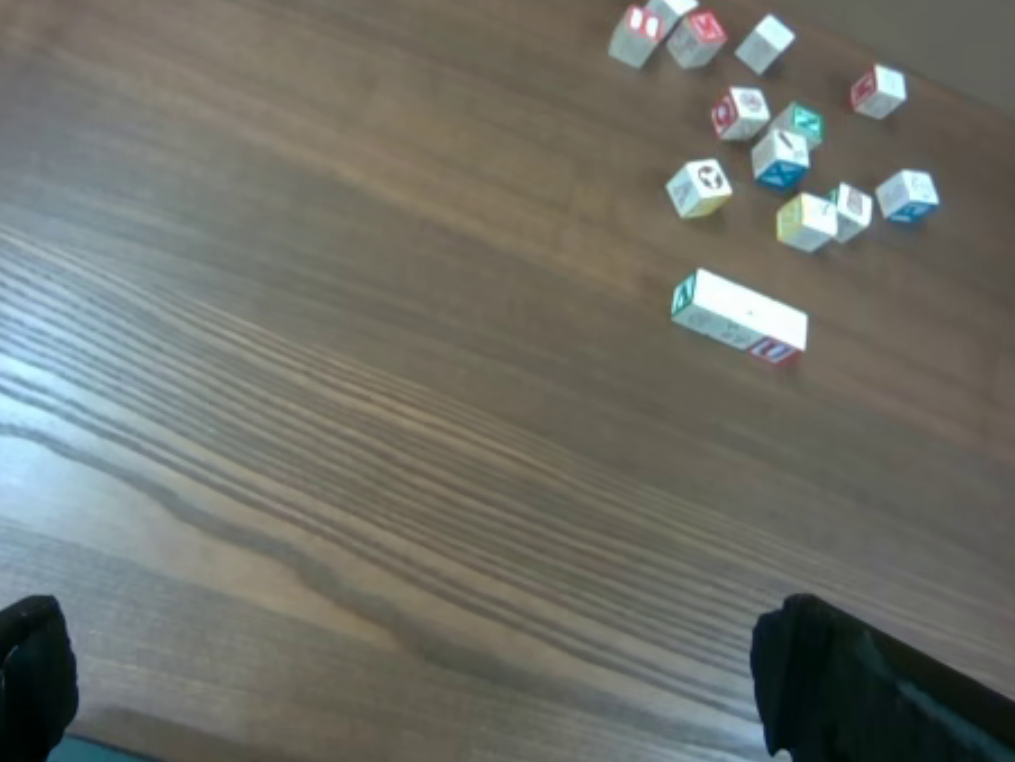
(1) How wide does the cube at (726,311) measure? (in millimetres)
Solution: approx. 40 mm
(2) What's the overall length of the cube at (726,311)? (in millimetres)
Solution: approx. 97 mm
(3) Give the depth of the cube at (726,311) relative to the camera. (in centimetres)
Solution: approx. 49.4 cm
